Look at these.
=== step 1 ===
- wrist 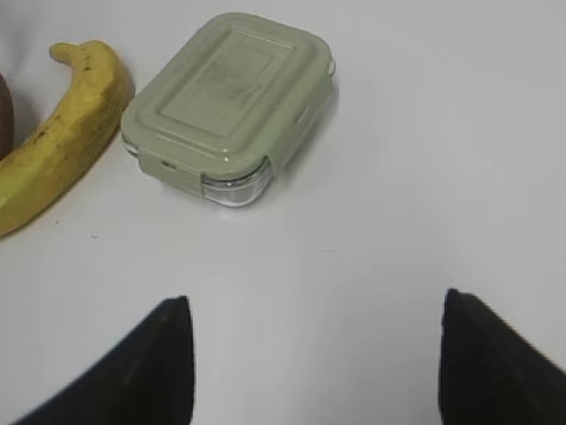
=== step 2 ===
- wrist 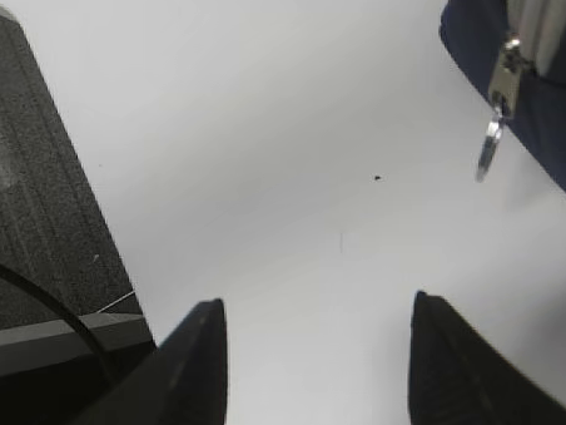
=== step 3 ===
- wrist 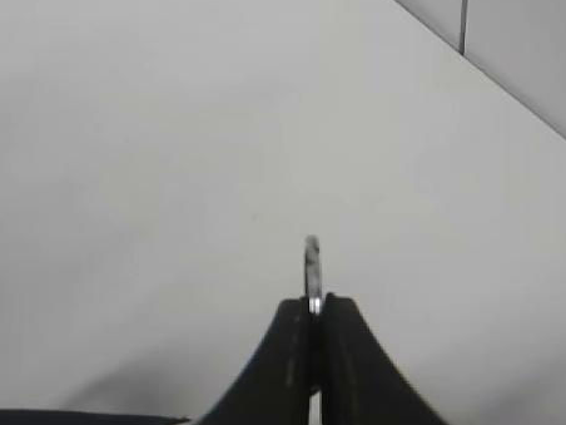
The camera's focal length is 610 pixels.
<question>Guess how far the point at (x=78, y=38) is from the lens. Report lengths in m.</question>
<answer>0.543 metres</answer>
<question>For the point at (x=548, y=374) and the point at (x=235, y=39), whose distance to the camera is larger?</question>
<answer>The point at (x=235, y=39)</answer>
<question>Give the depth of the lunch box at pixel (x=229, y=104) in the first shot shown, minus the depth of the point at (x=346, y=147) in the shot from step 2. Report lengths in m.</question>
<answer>0.137 metres</answer>
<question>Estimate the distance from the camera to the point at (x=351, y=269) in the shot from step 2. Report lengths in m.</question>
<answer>0.246 metres</answer>
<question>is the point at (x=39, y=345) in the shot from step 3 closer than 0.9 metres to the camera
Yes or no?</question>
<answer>Yes</answer>
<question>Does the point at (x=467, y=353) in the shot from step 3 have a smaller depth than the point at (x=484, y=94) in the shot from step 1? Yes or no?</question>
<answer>Yes</answer>
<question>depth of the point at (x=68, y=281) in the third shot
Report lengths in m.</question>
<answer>0.399 metres</answer>
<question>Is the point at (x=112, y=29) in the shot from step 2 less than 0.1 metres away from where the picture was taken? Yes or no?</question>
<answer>No</answer>
